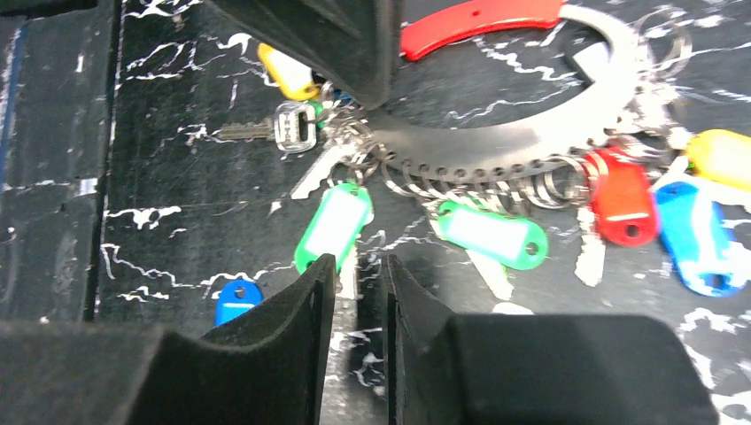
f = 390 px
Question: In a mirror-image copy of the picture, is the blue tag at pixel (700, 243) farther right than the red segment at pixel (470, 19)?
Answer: No

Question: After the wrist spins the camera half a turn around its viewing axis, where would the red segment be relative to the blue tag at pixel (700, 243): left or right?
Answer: Right

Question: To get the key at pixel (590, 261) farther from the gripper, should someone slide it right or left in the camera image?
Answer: Right

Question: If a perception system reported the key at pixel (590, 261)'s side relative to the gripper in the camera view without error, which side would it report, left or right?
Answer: Right

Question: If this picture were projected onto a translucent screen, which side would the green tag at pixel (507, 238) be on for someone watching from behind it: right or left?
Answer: Left

